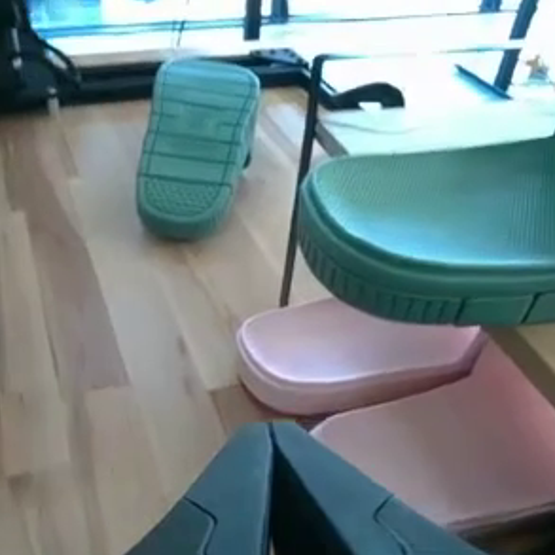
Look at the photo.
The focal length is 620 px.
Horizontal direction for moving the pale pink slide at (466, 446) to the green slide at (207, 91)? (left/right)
Left
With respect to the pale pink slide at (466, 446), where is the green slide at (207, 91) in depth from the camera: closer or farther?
Farther
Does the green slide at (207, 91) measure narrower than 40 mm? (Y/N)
N
